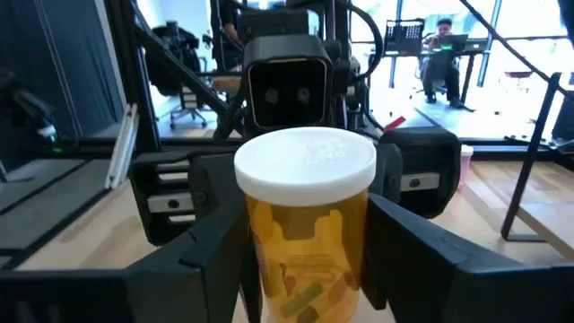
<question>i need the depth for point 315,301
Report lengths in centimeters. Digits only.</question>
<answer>9.1</answer>
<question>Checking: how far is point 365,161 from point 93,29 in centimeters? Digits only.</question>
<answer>399.7</answer>
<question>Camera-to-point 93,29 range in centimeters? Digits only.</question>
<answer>314.8</answer>
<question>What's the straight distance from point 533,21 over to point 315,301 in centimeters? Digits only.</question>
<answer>473.9</answer>
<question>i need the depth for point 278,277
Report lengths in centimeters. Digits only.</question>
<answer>9.0</answer>
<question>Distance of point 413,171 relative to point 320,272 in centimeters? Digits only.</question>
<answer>9.9</answer>
